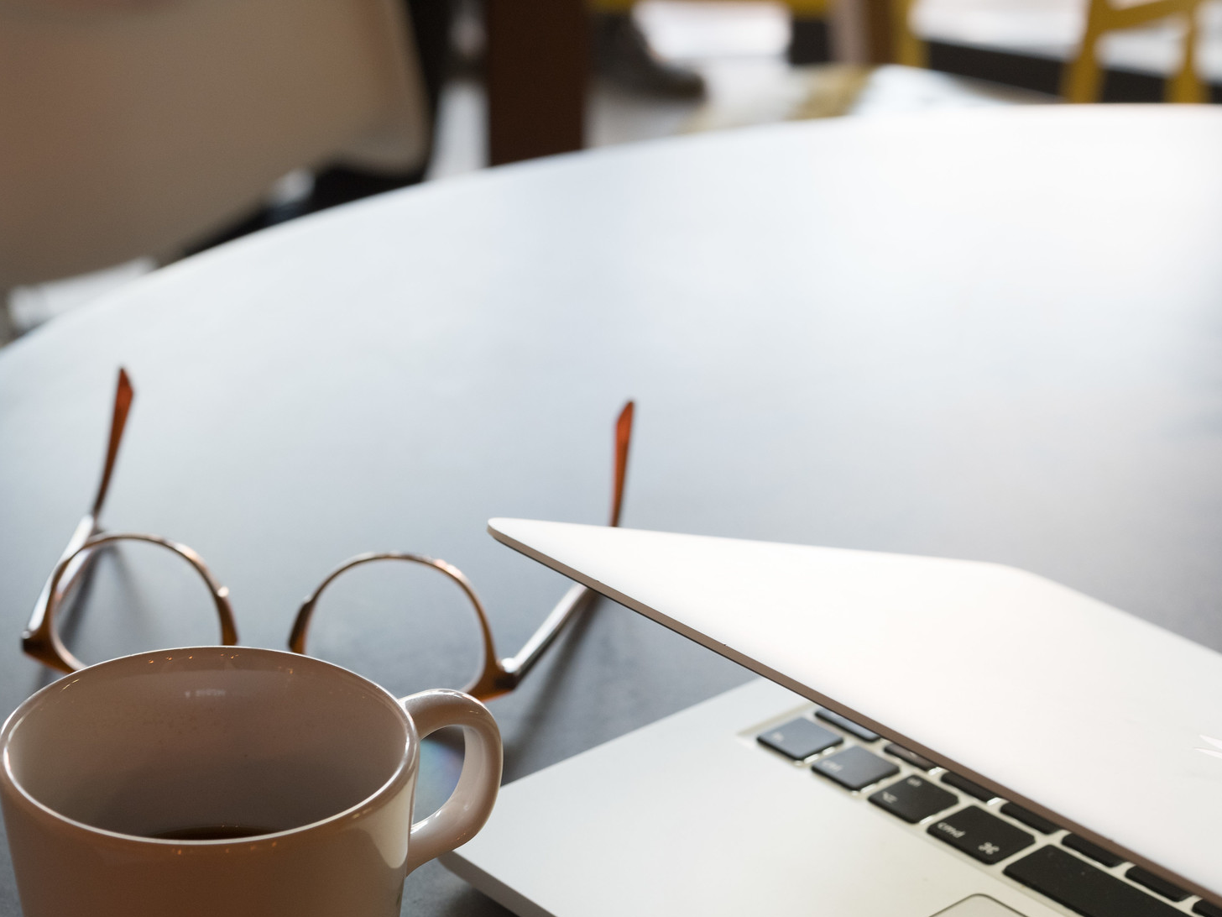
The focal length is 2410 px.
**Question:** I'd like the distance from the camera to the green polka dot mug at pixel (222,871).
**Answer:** 42.4 centimeters

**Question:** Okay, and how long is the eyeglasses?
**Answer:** 13.7 centimeters

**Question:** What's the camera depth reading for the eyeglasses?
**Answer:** 61.9 centimeters

